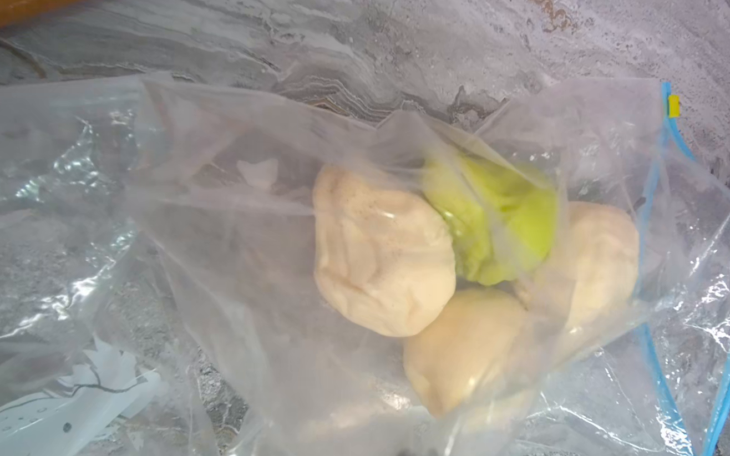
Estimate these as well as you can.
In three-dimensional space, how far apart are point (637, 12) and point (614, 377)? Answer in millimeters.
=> 258 mm.
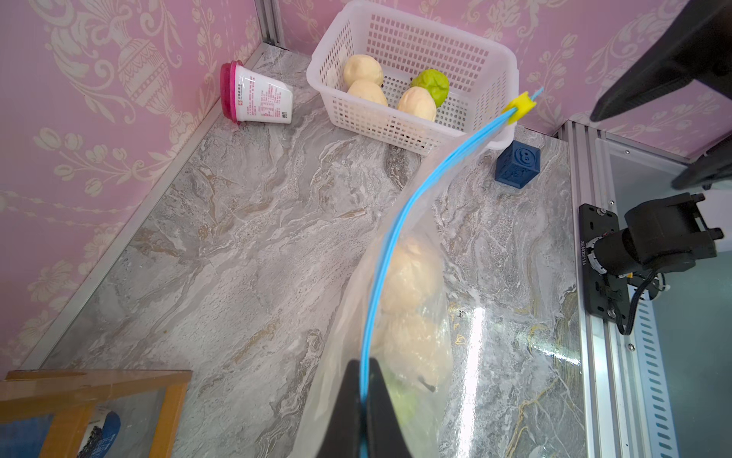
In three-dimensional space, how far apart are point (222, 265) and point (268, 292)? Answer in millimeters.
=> 82 mm.
